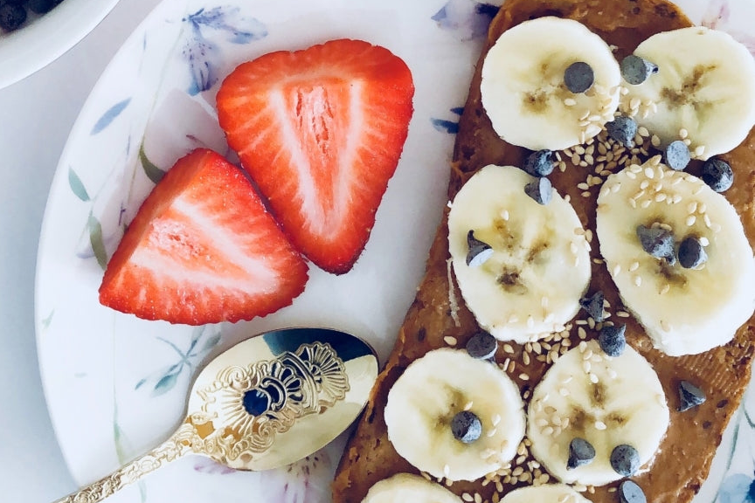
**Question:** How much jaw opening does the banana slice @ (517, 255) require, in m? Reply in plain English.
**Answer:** Probably around 0.030 m.

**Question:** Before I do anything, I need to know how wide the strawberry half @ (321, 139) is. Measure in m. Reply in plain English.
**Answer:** Around 0.039 m across.

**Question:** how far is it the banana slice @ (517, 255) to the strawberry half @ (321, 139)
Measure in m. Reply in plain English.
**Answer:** The distance is about 0.050 m.

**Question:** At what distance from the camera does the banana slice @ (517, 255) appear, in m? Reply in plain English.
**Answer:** Close to 0.277 m.

